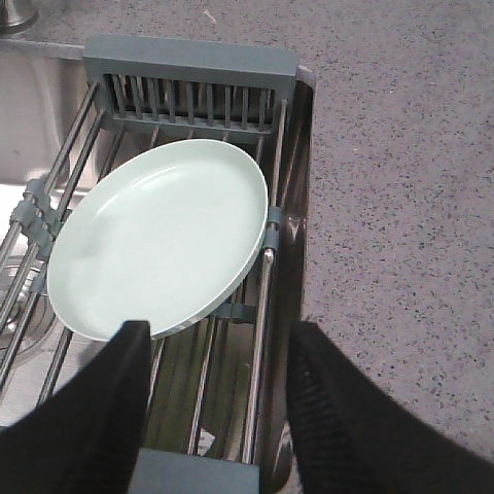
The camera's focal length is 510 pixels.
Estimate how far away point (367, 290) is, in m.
0.32
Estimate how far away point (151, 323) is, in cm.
33.4
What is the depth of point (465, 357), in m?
0.29
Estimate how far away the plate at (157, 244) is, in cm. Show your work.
Real size: about 18.0 cm
Edges: (65, 324), (254, 162)
Apparent size = sqrt((254 - 65)^2 + (324 - 162)^2) = 249 px
Depth = focal length * real size / apparent size = 510 * 18.0 / 249 = 36.9 cm
